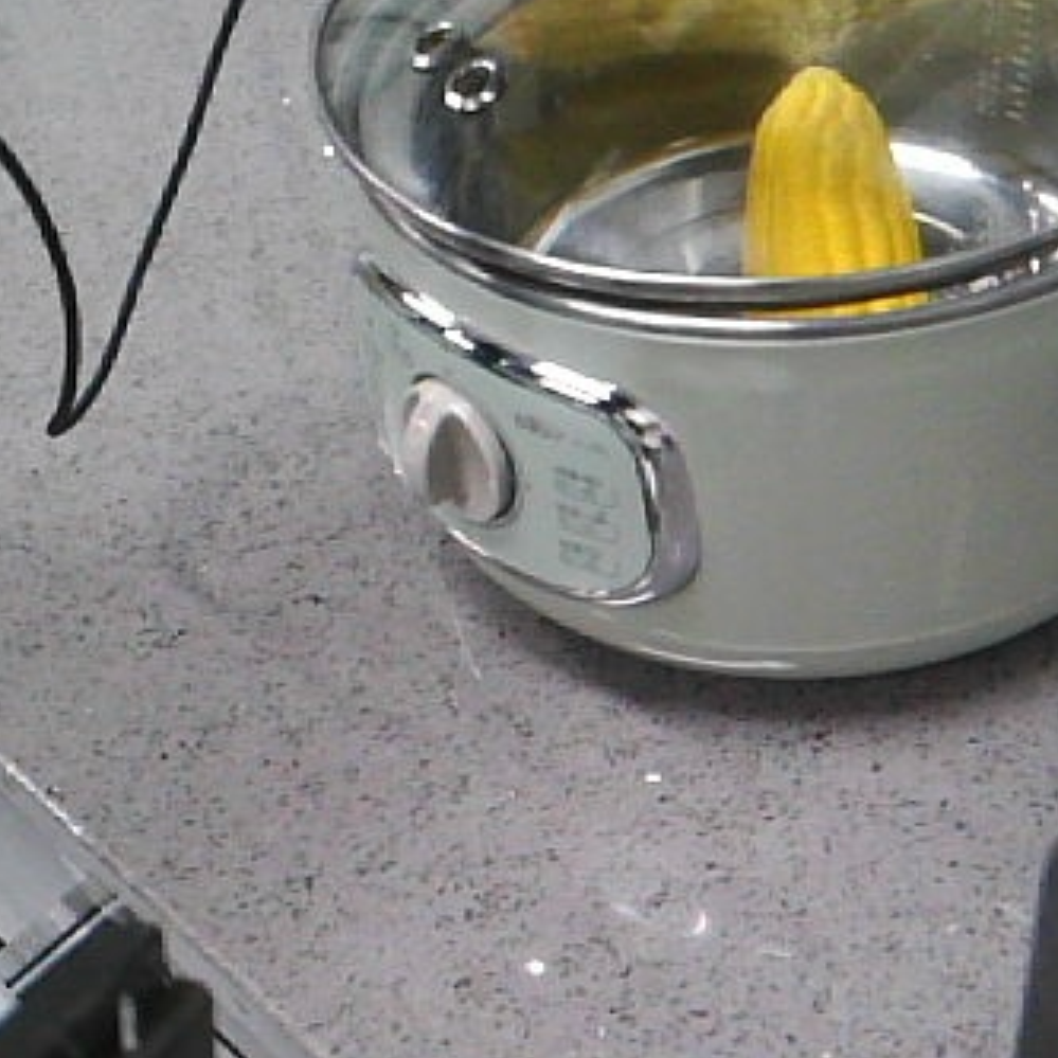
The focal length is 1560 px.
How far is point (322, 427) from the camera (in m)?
0.54
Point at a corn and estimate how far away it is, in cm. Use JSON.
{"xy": [827, 201], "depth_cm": 42.7}
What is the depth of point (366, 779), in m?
0.43
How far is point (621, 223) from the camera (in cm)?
51.0
